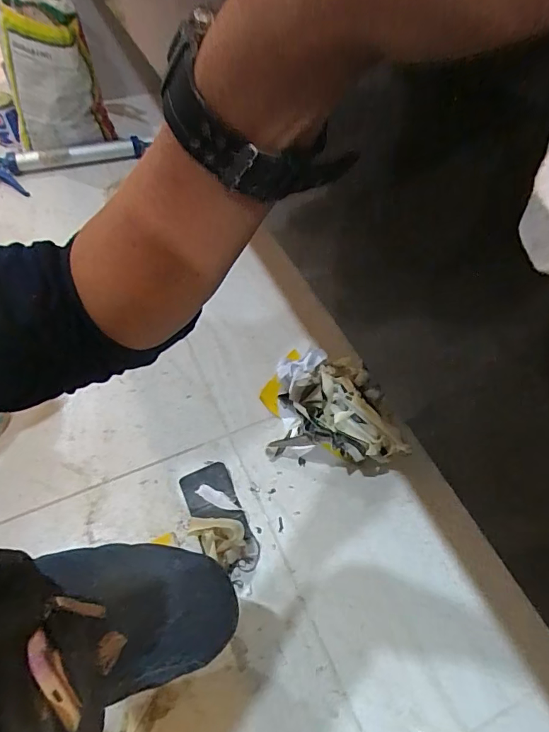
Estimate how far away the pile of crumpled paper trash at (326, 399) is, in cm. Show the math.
Endpoints: (266, 446), (409, 447)
Real size ≈ 29.9 cm
Size in pixels = √((409 - 266)² + (447 - 446)²) = 143 px
Focal length ≈ 450 px
Depth = focal length · real size / size in pixels = 450 · 29.9 / 143 = 94.1 cm
